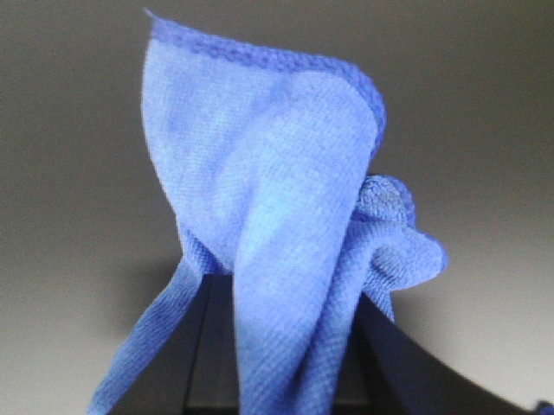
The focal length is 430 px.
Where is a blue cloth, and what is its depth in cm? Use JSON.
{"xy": [264, 136], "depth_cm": 10.6}
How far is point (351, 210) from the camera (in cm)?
10.4
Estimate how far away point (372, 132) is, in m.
0.12
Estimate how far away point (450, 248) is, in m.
0.15
